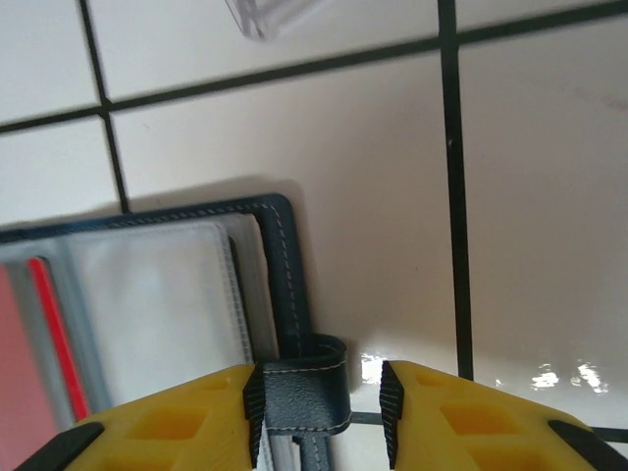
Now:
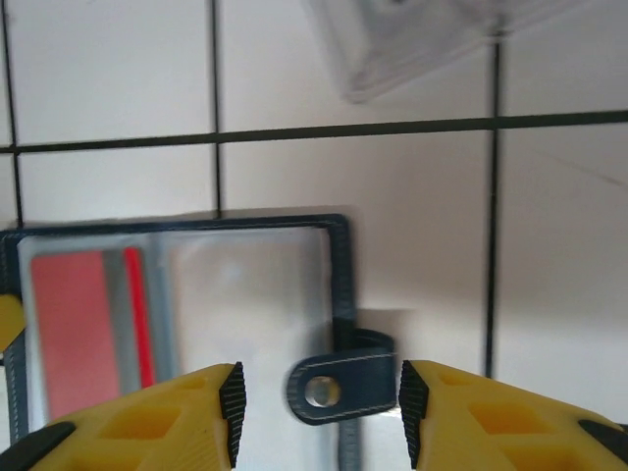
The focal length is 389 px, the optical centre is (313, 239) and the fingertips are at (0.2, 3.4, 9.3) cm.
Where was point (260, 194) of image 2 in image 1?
[168, 177]
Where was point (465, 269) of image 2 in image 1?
[429, 251]
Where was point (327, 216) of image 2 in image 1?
[262, 197]
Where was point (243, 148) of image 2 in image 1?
[138, 118]
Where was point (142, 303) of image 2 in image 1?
[59, 322]
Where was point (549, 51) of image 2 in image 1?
out of view
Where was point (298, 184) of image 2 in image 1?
[215, 160]
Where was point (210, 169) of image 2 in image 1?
[105, 150]
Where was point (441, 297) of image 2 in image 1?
[403, 291]
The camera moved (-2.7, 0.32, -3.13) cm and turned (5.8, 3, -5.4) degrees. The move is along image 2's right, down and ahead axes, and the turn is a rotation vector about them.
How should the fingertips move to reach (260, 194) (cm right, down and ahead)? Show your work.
In image 1: (168, 177)
Lens distortion: small
Corrected for the turn = (168, 177) rotated by (-5.8, -3, 5.4) degrees = (151, 202)
Parallax in x = 151 - 260 = -109 px
Pixels from centre = 151 - 313 = -162 px
Depth = (focal length * move right - pixels from centre * move ahead) / parallax = (389 * (-2.7) - (-162) * (-3.13)) / (-109) = (-1050.3 - 507.06) / (-109) = -1557.36 / (-109) = 14.3 cm
Right of the camera = (x - centre x) * depth / focal length = (260 - 313) * 14.3 / 389 = -1.9 cm
Down from the camera = (y - centre y) * depth / focal length = (194 - 239) * 14.3 / 389 = -1.7 cm
From the fingertips = (right, down, depth) - fingertips = (-1.9, -1.7, 14.3) - (0.2, 3.4, 9.3) = (-2.1, -5.1, 5.0) cm
Is that point where the fingertips would close? no
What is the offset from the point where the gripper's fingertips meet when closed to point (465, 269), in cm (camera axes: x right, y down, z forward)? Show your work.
In image 1: (429, 251)
Lens distortion: small
Corrected for the turn = (429, 251) rotated by (-5.8, -3, 5.4) degrees = (405, 300)
Parallax in x = 405 - 465 = -60 px
Pixels from centre = 405 - 313 = 92 px
Depth = (focal length * move right - pixels from centre * move ahead) / parallax = (389 * (-2.7) - 92 * (-3.13)) / (-60) = (-1050.3 - (-287.96)) / (-60) = -762.34 / (-60) = 12.7 cm
Right of the camera = (x - centre x) * depth / focal length = (465 - 313) * 12.7 / 389 = 5.0 cm
Down from the camera = (y - centre y) * depth / focal length = (269 - 239) * 12.7 / 389 = 1.0 cm
From the fingertips = (right, down, depth) - fingertips = (5.0, 1.0, 12.7) - (0.2, 3.4, 9.3) = (4.8, -2.4, 3.4) cm
Is that point where the fingertips would close? no
